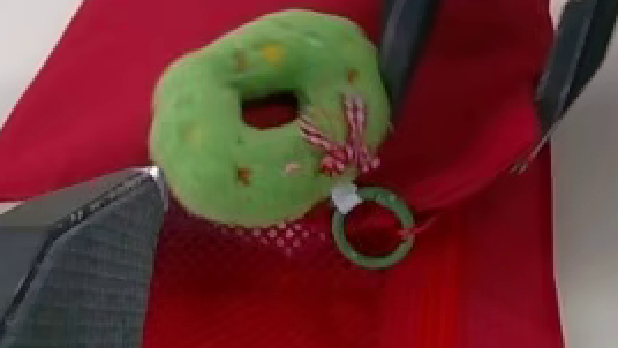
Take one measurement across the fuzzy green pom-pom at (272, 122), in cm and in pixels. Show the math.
Real span ≈ 5.3 cm
Edges: (228, 36), (315, 204)
Apparent span = sqrt((315 - 228)^2 + (204 - 36)^2) = 189 px
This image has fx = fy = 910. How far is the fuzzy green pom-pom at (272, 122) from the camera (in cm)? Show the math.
Depth = focal length * real span / apparent span = 910 * 5.3 / 189 = 25.5 cm
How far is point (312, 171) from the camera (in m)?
0.24
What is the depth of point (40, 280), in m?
0.07
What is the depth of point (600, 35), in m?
0.27
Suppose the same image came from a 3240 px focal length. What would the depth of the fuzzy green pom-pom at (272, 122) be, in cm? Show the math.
Depth = focal length * real span / apparent span = 3240 * 5.3 / 189 = 90.9 cm
